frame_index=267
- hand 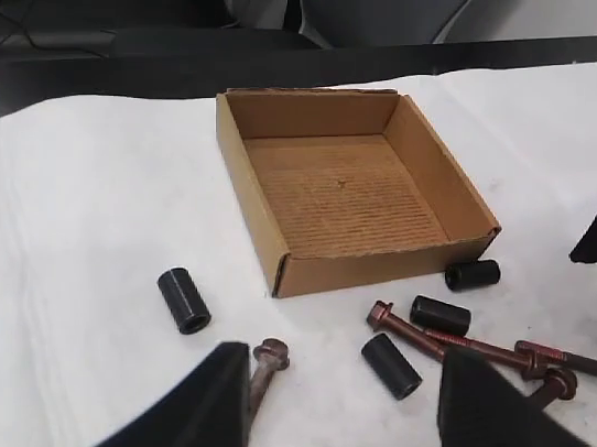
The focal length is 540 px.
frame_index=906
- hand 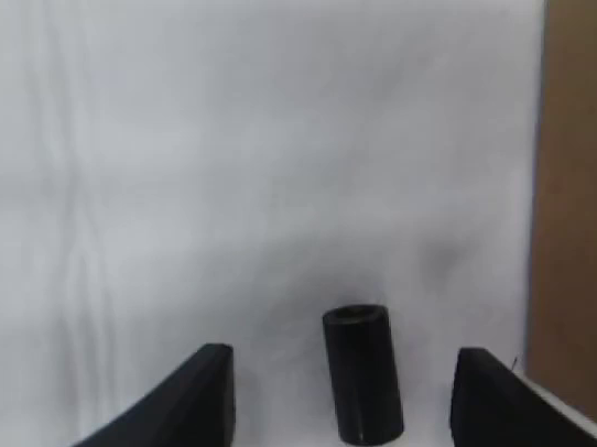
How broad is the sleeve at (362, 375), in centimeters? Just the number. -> 1.9
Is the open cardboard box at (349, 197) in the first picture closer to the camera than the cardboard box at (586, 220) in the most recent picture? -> No.
